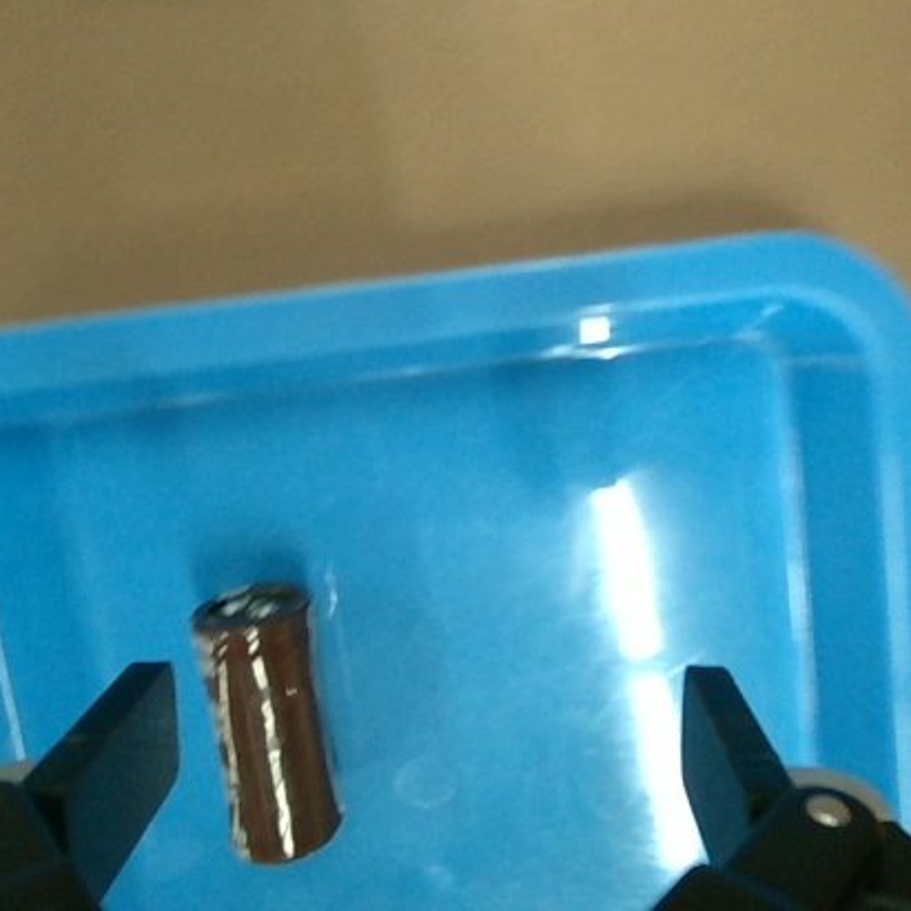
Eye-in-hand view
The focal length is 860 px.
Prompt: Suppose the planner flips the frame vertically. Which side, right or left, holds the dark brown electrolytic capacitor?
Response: Left

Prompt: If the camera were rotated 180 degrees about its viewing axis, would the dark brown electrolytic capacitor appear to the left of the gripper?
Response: No

